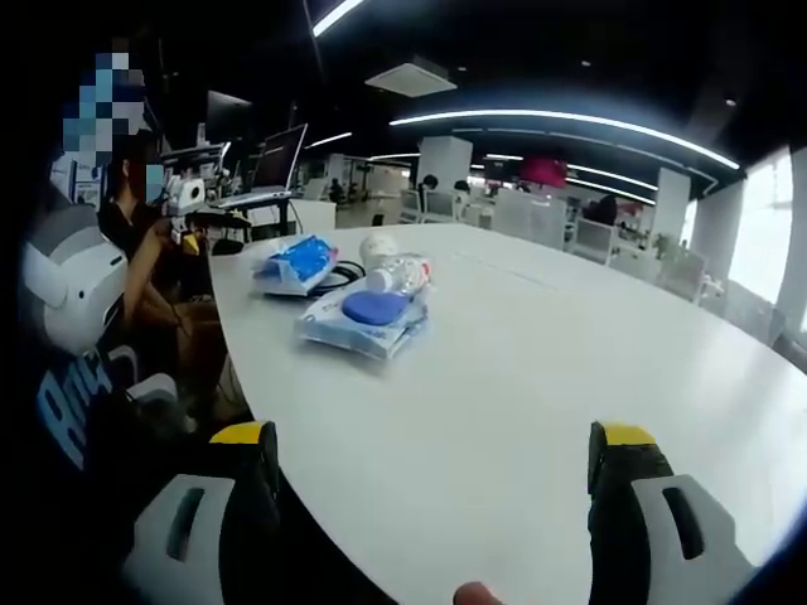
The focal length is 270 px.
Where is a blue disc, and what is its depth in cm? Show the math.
Pixel: (366, 308)
Endpoints: (342, 306), (402, 310)
Size in the image = √((402 − 342)² + (310 − 306)²) = 60 px
Real size ≈ 7.4 cm
Distance = focal length × real size / size in the image = 270 × 7.4 / 60 = 33.3 cm
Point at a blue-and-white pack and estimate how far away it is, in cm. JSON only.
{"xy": [325, 324], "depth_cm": 25.4}
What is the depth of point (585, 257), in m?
2.368
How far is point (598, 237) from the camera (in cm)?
223.2
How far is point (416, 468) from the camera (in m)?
0.159
